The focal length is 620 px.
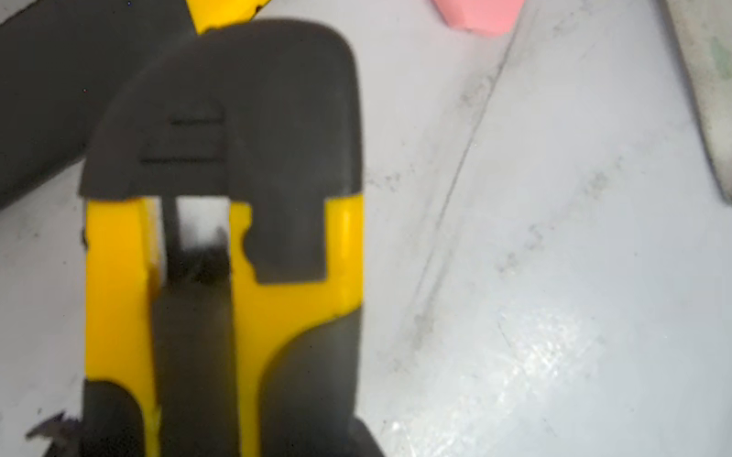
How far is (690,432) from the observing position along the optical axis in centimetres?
20.6

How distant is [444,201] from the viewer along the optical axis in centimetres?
17.8

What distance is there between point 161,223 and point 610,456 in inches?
6.37

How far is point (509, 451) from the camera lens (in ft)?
0.613

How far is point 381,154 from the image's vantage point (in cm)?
17.1

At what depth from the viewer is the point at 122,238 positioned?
69 millimetres

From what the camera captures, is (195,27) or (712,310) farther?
(712,310)

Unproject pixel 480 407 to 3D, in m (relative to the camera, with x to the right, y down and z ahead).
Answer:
(0.027, 0.041, 0.183)

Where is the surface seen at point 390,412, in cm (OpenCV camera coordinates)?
(0.4, 4.2, 17.4)

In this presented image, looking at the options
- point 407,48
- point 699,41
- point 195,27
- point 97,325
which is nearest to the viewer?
point 97,325

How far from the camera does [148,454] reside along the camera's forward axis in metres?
0.075

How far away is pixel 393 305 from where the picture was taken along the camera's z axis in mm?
173

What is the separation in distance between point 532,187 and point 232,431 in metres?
0.131

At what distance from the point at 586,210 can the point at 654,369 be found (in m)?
0.044

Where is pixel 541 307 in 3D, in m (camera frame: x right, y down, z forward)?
(0.044, 0.018, 0.189)

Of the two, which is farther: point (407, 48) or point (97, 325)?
point (407, 48)

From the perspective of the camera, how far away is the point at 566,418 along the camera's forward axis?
192mm

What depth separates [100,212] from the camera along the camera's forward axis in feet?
0.224

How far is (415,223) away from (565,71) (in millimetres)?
61

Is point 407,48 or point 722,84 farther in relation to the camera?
point 722,84

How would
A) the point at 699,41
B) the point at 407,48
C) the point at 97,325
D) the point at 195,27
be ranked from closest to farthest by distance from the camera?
the point at 97,325 < the point at 195,27 < the point at 407,48 < the point at 699,41

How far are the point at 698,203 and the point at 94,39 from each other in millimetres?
174

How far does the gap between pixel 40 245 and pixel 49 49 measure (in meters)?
0.045
